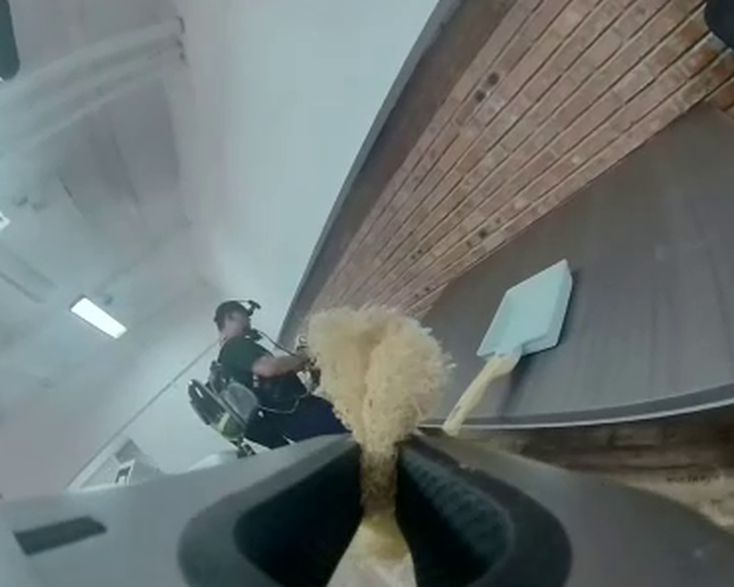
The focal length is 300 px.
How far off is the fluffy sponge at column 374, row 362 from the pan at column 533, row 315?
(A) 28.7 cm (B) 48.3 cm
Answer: B
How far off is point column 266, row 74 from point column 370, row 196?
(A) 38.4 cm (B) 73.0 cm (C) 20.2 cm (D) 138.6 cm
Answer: B
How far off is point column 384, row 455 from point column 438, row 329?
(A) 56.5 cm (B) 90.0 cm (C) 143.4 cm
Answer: B
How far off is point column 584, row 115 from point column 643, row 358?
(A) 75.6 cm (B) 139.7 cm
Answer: A
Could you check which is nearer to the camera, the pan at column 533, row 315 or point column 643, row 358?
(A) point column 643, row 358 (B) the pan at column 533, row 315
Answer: A
